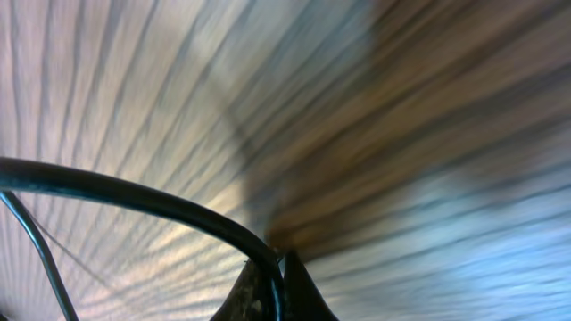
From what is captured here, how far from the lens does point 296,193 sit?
0.081 metres

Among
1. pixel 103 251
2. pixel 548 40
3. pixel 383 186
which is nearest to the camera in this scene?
pixel 548 40

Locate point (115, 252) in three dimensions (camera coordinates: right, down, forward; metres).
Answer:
(-0.086, 0.048, 0.147)

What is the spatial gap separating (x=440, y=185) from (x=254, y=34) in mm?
52

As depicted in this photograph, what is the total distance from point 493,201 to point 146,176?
0.102 m

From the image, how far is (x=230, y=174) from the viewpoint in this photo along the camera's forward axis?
8.7cm

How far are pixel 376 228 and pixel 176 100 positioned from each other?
64mm

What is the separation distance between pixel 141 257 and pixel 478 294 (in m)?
0.136

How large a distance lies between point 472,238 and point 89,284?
0.715 ft

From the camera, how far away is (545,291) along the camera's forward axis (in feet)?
0.227

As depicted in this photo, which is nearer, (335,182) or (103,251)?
(335,182)

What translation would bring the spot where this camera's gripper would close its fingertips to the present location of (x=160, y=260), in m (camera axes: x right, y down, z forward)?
(-0.057, 0.012, 0.039)

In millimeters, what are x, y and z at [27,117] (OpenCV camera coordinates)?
(-98, -16, 110)

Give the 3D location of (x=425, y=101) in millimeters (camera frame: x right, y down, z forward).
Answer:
(28, -11, 56)

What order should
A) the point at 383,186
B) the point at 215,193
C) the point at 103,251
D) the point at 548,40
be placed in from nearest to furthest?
the point at 548,40 < the point at 383,186 < the point at 215,193 < the point at 103,251

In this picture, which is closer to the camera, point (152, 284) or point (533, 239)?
point (533, 239)

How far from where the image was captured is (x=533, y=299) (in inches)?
2.82

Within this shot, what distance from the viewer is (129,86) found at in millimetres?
82

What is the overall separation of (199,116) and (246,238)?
35 millimetres

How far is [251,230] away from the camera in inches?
3.82

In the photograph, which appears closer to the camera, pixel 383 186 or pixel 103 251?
pixel 383 186

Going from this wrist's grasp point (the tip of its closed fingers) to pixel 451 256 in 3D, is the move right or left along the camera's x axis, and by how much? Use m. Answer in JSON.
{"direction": "right", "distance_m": 0.043}

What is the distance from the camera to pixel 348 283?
94mm

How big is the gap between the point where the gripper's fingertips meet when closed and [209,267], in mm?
41

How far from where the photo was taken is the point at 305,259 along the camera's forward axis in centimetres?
9.5

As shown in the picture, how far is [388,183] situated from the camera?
6.9 centimetres

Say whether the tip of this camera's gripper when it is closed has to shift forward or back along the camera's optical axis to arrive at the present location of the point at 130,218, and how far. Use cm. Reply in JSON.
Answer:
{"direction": "forward", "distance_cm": 2.8}
